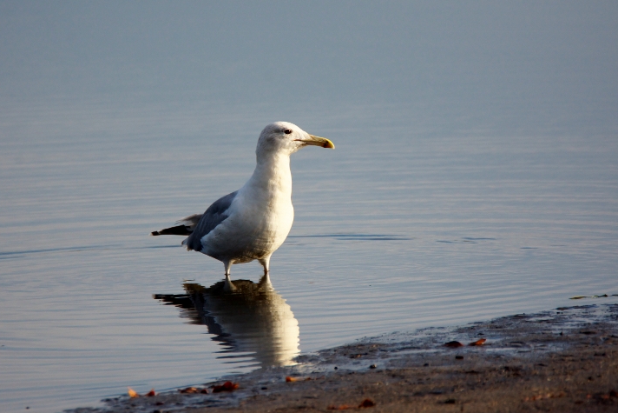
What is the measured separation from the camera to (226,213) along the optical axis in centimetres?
2454

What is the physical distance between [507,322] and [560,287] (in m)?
3.63

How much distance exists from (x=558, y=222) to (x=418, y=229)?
2115 mm

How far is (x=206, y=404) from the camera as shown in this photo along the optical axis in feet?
48.4

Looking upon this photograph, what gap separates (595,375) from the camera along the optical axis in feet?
47.6

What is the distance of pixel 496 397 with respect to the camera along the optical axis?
13.8 metres

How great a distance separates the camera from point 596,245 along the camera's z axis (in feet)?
88.2

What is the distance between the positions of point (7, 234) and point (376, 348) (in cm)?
1560

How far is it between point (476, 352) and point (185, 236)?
41.2ft

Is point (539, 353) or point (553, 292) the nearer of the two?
point (539, 353)

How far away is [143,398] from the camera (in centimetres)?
1561

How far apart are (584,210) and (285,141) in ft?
28.2

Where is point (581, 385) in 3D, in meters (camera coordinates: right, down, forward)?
(1.90, 1.25, 14.06)

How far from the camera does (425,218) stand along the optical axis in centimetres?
3179

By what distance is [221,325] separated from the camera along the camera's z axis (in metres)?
21.1

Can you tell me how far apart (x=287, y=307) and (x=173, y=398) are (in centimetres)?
673

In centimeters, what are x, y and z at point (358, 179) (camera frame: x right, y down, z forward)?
(97, -52, 3926)

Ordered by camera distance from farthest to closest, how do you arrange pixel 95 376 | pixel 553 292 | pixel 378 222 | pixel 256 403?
1. pixel 378 222
2. pixel 553 292
3. pixel 95 376
4. pixel 256 403

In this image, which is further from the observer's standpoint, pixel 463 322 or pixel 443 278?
pixel 443 278

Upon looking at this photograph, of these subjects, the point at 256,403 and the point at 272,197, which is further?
the point at 272,197

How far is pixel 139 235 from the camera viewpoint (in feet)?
103

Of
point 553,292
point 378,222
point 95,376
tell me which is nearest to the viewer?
point 95,376

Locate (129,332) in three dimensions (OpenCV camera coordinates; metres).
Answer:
(-1.84, 1.29, 20.66)
